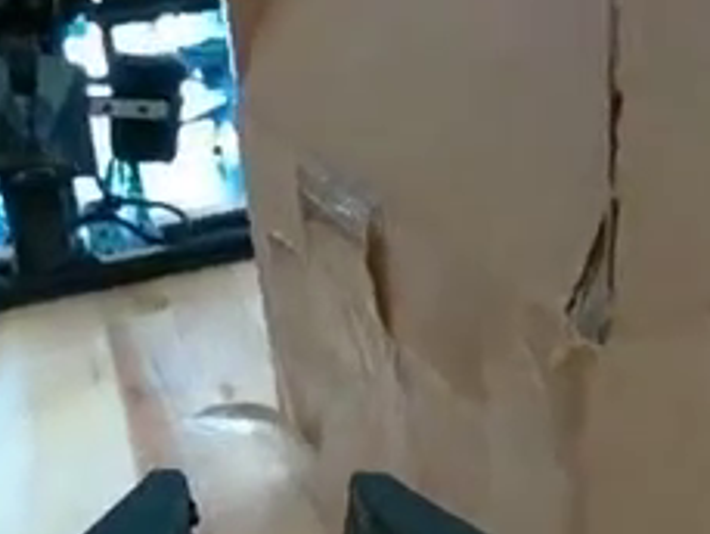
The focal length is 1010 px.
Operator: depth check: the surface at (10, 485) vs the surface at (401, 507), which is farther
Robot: the surface at (10, 485)
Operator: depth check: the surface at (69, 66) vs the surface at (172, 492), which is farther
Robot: the surface at (69, 66)
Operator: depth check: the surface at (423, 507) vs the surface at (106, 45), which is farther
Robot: the surface at (106, 45)
